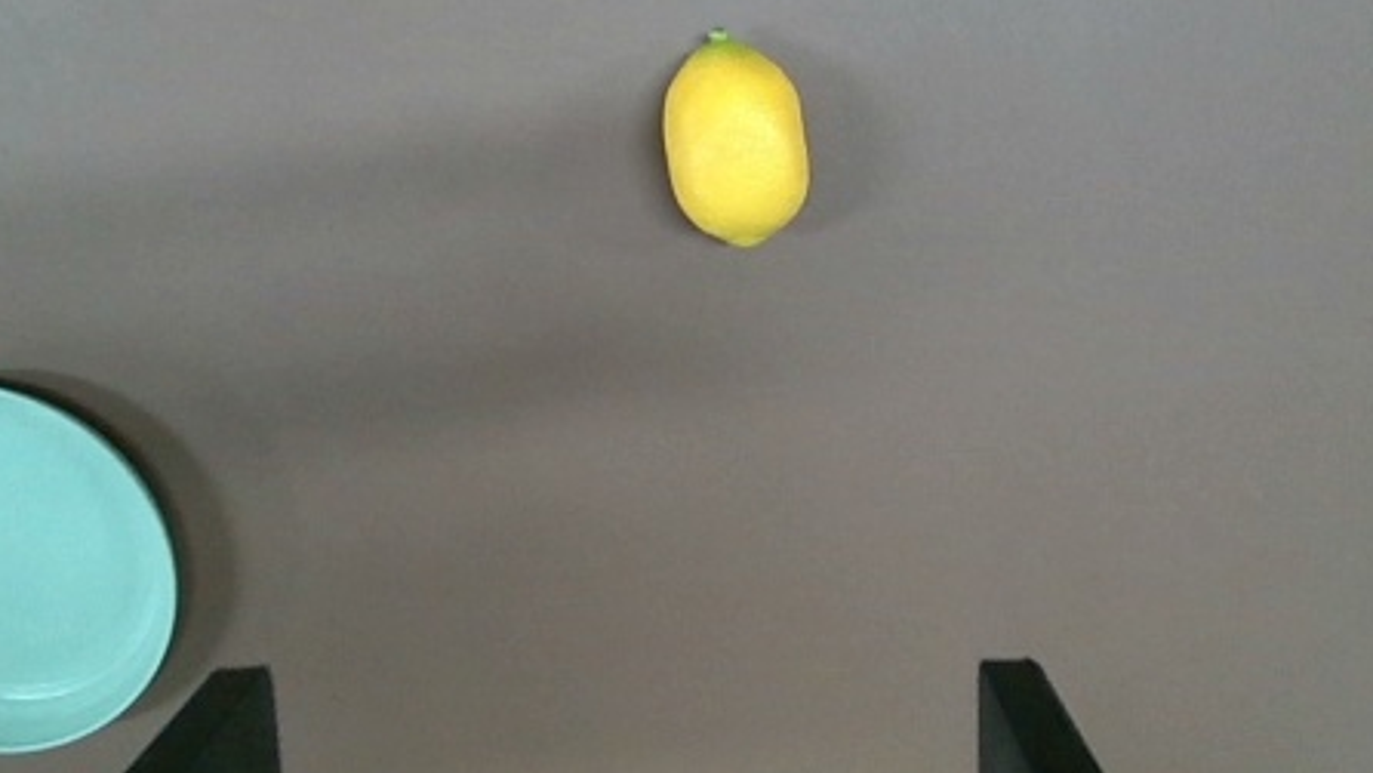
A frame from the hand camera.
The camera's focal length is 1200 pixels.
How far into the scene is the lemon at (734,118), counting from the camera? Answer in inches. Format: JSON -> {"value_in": 19.3}
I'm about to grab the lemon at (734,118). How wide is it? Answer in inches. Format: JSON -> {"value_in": 2.3}
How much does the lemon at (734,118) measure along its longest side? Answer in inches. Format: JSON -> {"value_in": 3.7}
